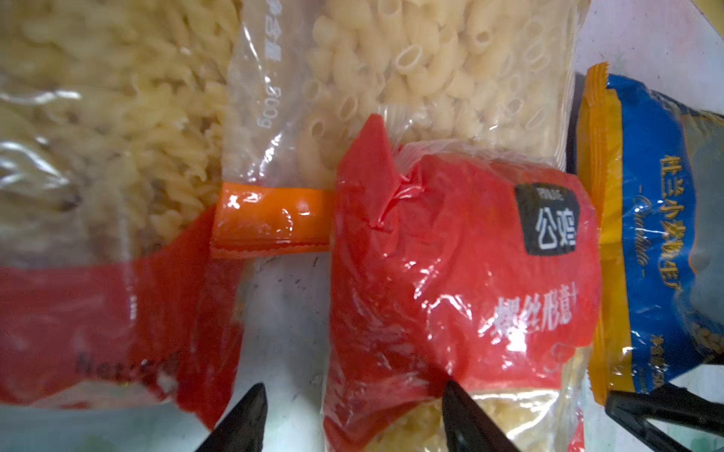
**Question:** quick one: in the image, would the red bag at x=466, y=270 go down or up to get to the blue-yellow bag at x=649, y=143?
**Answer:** up

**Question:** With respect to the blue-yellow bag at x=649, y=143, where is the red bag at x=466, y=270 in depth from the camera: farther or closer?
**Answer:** closer

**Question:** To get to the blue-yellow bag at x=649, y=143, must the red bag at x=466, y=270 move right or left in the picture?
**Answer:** right

